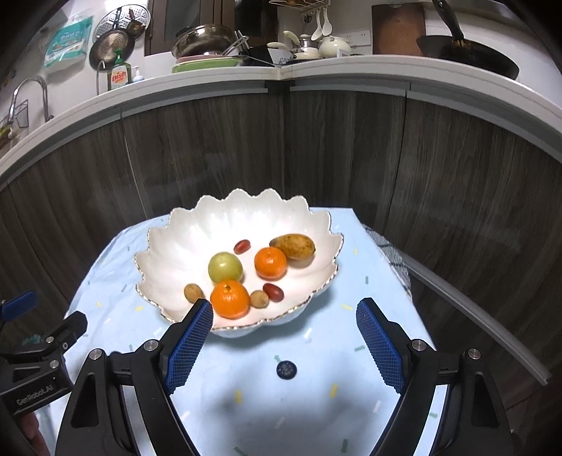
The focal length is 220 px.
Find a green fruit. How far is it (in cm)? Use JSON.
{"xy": [225, 266], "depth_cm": 27.1}
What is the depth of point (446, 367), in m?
0.06
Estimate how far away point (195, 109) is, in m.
0.43
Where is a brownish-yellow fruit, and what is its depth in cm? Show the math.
Pixel: (295, 246)
Opposite edges: (291, 259), (293, 233)
Span in the image = sqrt((293 - 291)**2 + (259 - 233)**2) = 26 px
Real span ~ 3.6 cm
Depth = focal length * real span / span in the image = 220 * 3.6 / 26 = 30.5 cm
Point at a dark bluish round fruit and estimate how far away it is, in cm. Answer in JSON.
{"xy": [285, 368], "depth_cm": 19.6}
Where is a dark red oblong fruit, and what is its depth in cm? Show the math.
Pixel: (272, 290)
Opposite edges: (265, 283), (281, 300)
Span in the image = sqrt((281 - 265)**2 + (300 - 283)**2) = 23 px
Real span ~ 3.0 cm
Depth = focal length * real span / span in the image = 220 * 3.0 / 23 = 28.7 cm
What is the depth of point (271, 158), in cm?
64.0
